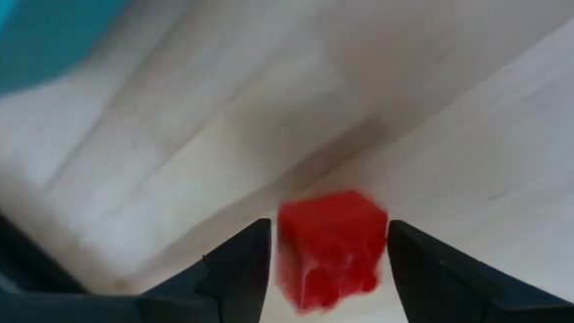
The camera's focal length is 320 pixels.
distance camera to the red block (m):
0.099
